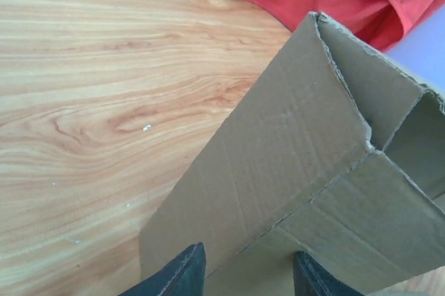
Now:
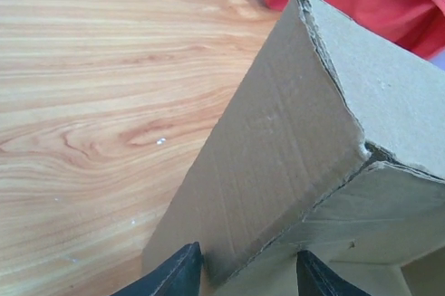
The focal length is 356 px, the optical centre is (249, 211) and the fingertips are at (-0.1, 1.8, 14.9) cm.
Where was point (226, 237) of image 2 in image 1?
[237, 217]
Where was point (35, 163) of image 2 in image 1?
[30, 148]
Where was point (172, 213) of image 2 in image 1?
[176, 196]
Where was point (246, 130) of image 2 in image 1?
[260, 124]
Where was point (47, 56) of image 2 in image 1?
[29, 40]
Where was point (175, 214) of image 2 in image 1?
[179, 197]
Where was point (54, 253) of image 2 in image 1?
[58, 235]
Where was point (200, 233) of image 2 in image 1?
[208, 214]
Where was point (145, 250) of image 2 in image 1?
[142, 231]
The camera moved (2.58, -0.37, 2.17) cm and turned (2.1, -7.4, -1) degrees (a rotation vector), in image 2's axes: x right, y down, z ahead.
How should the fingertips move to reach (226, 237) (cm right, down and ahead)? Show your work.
Match in image 1: (237, 217)
Lens distortion: small
Corrected for the turn = (237, 217) rotated by (-2.1, 7.4, 1) degrees = (283, 230)
Parallax in x = 283 - 226 = 57 px
Pixels from centre = 283 - 249 = 34 px
Depth = (focal length * move right - pixels from centre * move ahead) / parallax = (356 * 2.58 - 34 * 2.17) / 57 = (918.48 - 73.78) / 57 = 844.7 / 57 = 14.8 cm
Right of the camera = (x - centre x) * depth / focal length = (226 - 249) * 14.8 / 356 = -1.0 cm
Down from the camera = (y - centre y) * depth / focal length = (237 - 211) * 14.8 / 356 = 1.1 cm
From the fingertips = (right, down, depth) - fingertips = (-1.0, 1.1, 14.8) - (-0.1, 1.8, 14.9) = (-0.9, -0.7, -0.1) cm
Between the fingers? yes
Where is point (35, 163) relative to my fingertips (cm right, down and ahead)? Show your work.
Match in image 1: (30, 148)
Lens distortion: small
Corrected for the turn = (30, 148) rotated by (-2.1, 7.4, 1) degrees = (91, 162)
Parallax in x = 91 - 35 = 56 px
Pixels from centre = 91 - 249 = -158 px
Depth = (focal length * move right - pixels from centre * move ahead) / parallax = (356 * 2.58 - (-158) * 2.17) / 56 = (918.48 - (-342.86)) / 56 = 1261.34 / 56 = 22.5 cm
Right of the camera ≈ -13.7 cm
Down from the camera ≈ -3.1 cm
From the fingertips = (right, down, depth) - fingertips = (-13.7, -3.1, 22.5) - (-0.1, 1.8, 14.9) = (-13.6, -4.9, 7.6) cm
Between the fingers? no
